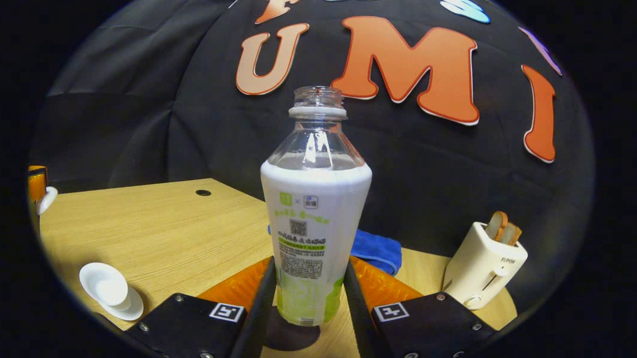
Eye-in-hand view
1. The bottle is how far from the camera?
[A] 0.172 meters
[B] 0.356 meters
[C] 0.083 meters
[C]
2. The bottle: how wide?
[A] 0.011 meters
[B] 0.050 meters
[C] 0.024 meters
[B]
